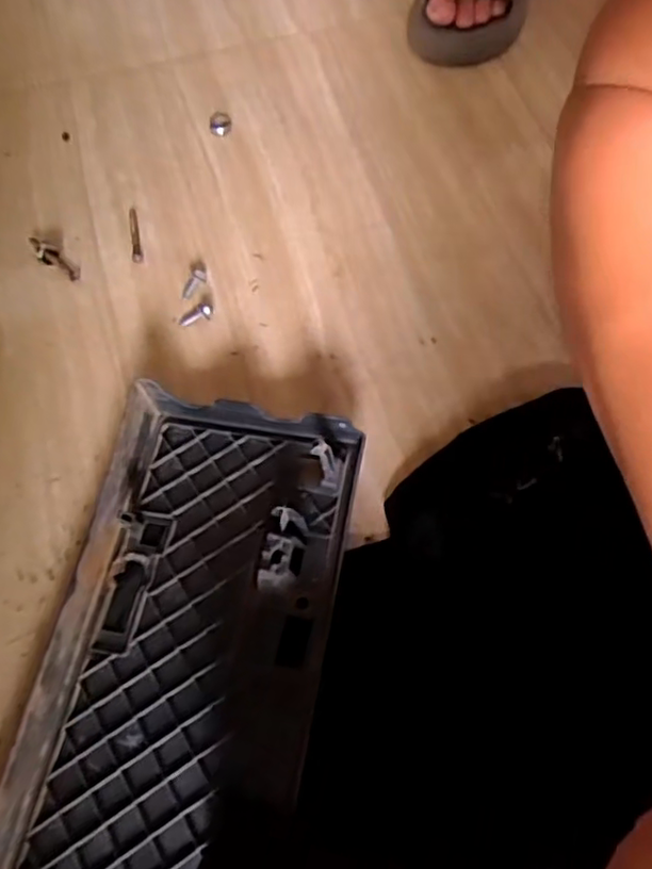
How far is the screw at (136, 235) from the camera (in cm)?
57.3
